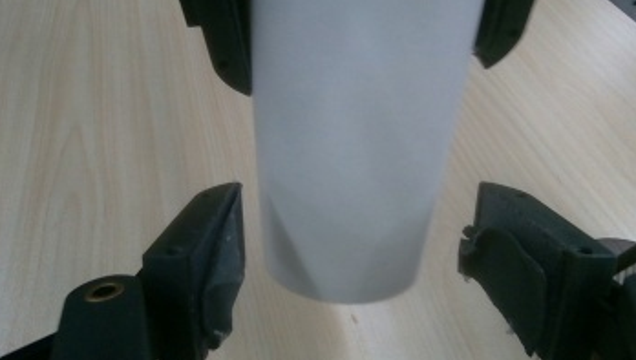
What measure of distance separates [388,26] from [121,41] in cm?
26.2

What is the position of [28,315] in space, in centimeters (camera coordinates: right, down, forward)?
(-12.4, 5.8, 17.0)

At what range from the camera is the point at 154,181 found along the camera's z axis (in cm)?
21.8

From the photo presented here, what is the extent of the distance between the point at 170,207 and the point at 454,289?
0.506 ft

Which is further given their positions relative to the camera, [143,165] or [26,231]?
[143,165]

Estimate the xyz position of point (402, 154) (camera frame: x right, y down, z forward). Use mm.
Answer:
(20, -6, 93)

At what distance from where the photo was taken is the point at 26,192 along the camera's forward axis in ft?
0.67

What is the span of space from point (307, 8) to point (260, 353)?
0.482ft

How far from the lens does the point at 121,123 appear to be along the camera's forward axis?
23.9 cm

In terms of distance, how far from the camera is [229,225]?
0.08 m

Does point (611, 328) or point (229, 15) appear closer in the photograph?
point (611, 328)

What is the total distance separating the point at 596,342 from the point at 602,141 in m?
0.28

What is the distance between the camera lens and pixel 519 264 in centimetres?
7.7

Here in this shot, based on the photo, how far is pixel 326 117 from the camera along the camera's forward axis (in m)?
0.09

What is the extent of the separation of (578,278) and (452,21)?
0.06 m

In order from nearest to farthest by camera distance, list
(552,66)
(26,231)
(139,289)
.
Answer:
(139,289) < (26,231) < (552,66)

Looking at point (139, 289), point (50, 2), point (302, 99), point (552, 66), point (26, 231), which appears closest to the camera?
point (139, 289)

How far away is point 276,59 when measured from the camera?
8.9cm

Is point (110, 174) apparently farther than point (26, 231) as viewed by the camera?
Yes

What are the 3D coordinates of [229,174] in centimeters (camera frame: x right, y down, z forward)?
(-5.1, -0.3, 22.8)

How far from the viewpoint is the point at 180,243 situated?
6.7cm

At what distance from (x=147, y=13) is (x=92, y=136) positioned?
0.412 feet

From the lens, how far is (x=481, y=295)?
20.5 cm
